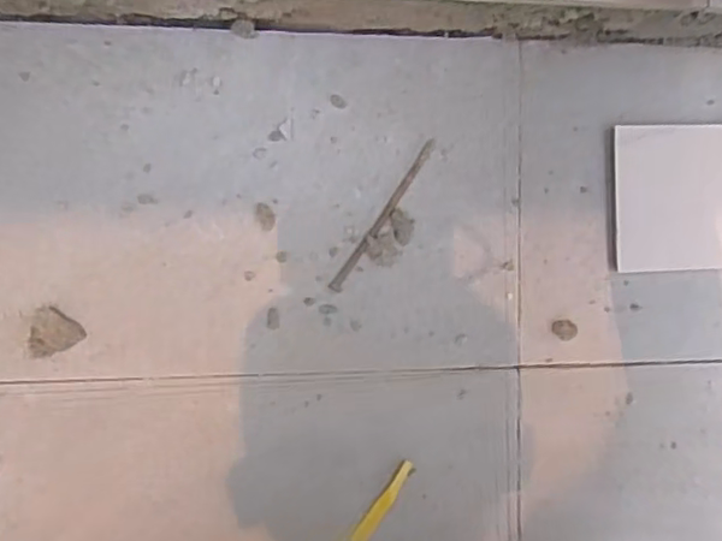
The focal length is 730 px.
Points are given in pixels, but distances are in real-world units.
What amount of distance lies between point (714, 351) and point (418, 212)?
20.7 cm

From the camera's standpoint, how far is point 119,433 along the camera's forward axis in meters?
0.411

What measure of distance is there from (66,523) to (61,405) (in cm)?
6.5

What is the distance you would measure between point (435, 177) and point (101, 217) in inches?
7.48

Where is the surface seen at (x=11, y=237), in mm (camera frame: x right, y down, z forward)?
(-190, -18, 400)

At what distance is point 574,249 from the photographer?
0.445m

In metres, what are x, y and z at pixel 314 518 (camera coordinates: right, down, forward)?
(-0.027, 0.144, 0.426)

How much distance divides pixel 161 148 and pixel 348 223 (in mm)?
112

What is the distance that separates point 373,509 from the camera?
0.431 meters

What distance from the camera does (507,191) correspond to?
1.440ft

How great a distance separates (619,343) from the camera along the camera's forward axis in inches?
17.58

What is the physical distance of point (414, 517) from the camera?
0.434m

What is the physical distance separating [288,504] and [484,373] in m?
0.138

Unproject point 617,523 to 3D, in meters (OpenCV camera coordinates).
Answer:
(0.158, 0.155, 0.451)

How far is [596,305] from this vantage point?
1.458 ft

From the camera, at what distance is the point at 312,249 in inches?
16.66

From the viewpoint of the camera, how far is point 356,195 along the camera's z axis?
42.6 centimetres

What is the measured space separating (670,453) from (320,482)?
216mm
